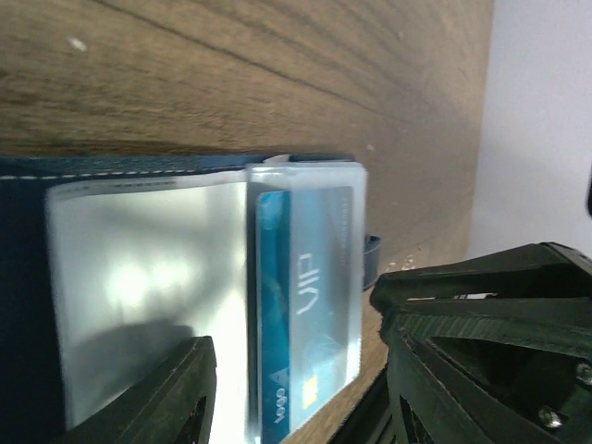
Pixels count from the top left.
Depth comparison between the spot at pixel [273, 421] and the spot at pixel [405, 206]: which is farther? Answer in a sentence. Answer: Seen from the camera, of the spot at pixel [273, 421] and the spot at pixel [405, 206] the further one is the spot at pixel [405, 206].
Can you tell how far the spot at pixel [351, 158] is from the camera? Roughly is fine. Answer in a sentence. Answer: From the lens, the spot at pixel [351, 158] is about 7 in away.
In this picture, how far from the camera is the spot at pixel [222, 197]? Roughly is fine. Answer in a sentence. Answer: The distance between the lens and the spot at pixel [222, 197] is 4 in.
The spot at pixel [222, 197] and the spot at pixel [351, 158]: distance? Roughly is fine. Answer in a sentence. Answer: Measured point to point, the spot at pixel [222, 197] and the spot at pixel [351, 158] are 4 in apart.
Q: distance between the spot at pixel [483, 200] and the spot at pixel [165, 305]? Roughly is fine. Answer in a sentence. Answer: The real-world distance between the spot at pixel [483, 200] and the spot at pixel [165, 305] is approximately 26 in.
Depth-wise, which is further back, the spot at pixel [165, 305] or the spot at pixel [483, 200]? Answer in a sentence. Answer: Looking at the spot at pixel [165, 305] and the spot at pixel [483, 200], the one further back is the spot at pixel [483, 200].
